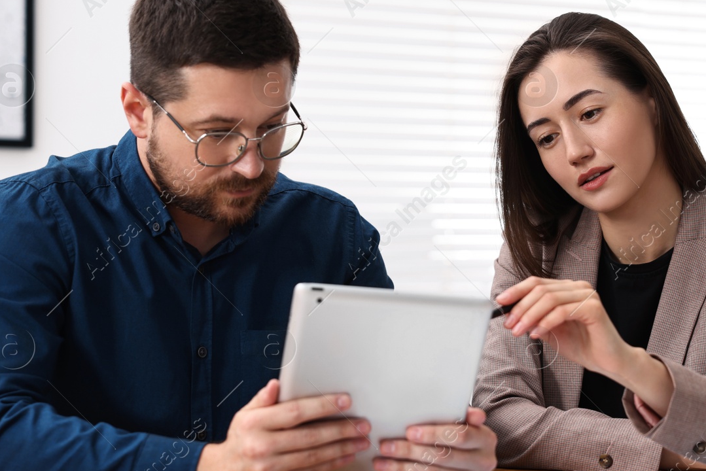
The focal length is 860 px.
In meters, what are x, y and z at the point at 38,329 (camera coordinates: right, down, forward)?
(-0.46, 0.14, 1.29)

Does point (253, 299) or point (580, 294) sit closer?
point (580, 294)

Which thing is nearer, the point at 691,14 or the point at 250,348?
the point at 250,348

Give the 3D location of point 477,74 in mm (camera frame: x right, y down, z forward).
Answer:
(470, -607, 3195)

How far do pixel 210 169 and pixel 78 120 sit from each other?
1.67m

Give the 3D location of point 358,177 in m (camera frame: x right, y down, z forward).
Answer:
(0.02, -0.21, 3.07)

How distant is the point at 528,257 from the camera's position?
1702 mm

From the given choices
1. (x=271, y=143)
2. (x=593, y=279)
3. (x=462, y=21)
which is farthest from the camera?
(x=462, y=21)

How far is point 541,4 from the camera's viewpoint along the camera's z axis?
10.8 feet

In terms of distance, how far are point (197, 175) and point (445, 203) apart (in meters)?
1.90

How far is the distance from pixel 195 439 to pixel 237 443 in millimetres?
455

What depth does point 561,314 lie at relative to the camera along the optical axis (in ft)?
3.60

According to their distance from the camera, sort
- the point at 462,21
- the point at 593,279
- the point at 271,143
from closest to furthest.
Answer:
the point at 271,143 < the point at 593,279 < the point at 462,21

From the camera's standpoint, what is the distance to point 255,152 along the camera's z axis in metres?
1.35

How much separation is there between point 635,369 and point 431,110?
210 cm

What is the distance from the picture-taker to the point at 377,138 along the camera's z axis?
10.2ft

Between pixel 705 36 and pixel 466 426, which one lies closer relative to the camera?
pixel 466 426

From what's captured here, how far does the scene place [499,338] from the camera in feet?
5.17

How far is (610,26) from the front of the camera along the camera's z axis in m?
1.65

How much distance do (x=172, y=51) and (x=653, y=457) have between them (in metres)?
0.97

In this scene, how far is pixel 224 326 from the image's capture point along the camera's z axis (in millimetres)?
1500

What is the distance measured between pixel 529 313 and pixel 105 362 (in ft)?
2.32

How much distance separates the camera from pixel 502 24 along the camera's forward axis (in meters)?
3.23
